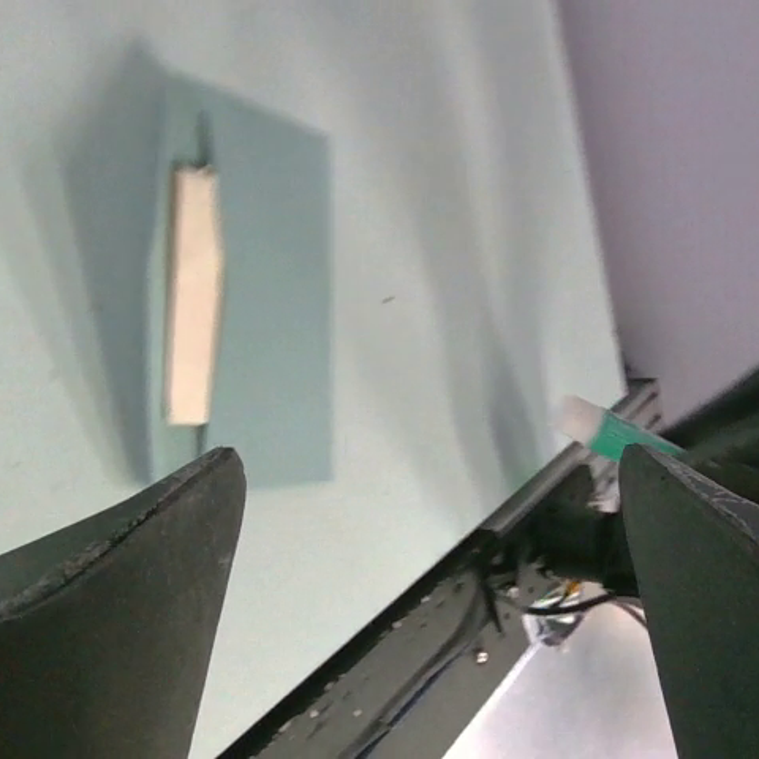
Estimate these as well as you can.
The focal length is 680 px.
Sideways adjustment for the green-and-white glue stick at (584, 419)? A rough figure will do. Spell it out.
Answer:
seven centimetres right
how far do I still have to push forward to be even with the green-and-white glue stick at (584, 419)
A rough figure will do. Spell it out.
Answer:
ten centimetres
